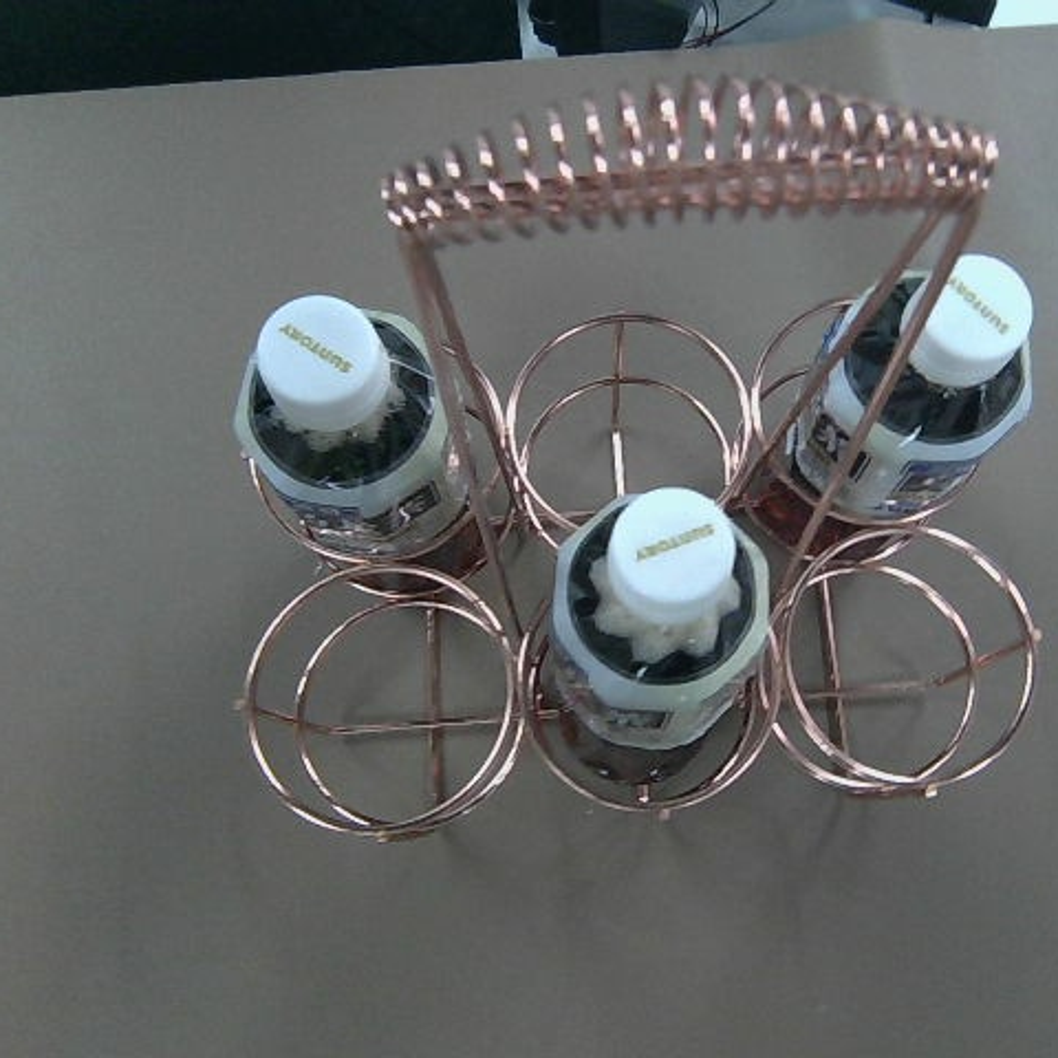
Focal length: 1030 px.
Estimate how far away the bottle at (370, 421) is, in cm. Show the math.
Physical size: about 5.7 cm
Edge pixels: (250, 458), (440, 401)
Size in pixels = sqrt((440 - 250)^2 + (458 - 401)^2) = 198 px
Distance from the camera = focal length * physical size / size in pixels = 1030 * 5.7 / 198 = 29.7 cm
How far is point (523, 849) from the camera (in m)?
0.43
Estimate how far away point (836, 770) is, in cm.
44.1
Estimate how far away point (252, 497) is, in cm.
47.1
